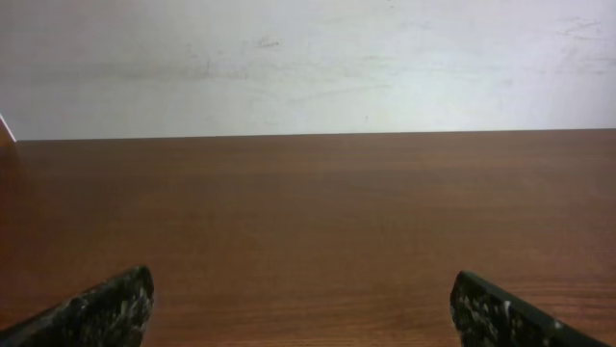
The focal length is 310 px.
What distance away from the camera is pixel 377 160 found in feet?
1.749

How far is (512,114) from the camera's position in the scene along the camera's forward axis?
0.623 m

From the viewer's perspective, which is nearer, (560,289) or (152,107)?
(560,289)

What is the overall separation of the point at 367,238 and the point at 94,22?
0.566 m

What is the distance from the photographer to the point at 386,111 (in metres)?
0.615

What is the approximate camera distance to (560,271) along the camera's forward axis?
318 mm

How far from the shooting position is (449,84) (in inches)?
23.23

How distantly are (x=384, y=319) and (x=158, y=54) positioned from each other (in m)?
0.552

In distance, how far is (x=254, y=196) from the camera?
444 millimetres

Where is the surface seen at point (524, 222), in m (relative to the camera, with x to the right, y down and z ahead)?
(0.268, 0.059, 0.386)

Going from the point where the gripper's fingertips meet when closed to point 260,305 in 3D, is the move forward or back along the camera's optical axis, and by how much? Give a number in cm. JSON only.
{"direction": "forward", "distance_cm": 19.3}

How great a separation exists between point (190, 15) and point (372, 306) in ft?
1.713

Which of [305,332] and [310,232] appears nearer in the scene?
[305,332]

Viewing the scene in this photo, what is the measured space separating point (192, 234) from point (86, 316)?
0.326m

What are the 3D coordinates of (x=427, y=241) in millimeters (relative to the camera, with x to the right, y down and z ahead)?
(137, 77, 359)

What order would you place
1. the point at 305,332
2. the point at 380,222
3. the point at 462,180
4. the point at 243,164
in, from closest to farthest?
1. the point at 305,332
2. the point at 380,222
3. the point at 462,180
4. the point at 243,164

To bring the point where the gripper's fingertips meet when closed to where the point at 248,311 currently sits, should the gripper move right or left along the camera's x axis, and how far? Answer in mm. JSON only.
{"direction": "left", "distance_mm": 54}

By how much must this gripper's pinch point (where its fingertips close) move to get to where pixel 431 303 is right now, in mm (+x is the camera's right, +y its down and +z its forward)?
(115, 86, 193)

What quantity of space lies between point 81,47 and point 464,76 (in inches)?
27.32

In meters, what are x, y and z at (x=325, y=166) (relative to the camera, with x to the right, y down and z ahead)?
(0.028, -0.014, 0.519)

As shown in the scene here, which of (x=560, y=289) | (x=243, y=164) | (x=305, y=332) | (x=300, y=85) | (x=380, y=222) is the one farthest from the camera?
(x=300, y=85)

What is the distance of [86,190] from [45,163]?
6.15 inches

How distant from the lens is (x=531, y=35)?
0.550m

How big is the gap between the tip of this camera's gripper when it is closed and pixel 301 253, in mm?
255

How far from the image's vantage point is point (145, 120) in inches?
24.01

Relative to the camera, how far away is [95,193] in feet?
1.499
